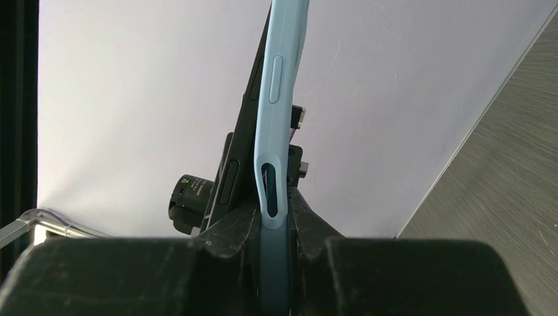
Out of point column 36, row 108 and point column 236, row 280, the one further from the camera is point column 36, row 108.
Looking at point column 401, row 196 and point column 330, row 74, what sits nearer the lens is point column 330, row 74.
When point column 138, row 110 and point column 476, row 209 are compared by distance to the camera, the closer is point column 476, row 209.
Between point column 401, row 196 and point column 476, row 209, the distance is 23.8 centimetres.
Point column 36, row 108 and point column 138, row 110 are 27.4 centimetres apart.
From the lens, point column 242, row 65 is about 61.7 centimetres away.
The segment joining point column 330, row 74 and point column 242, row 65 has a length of 19.1 centimetres.
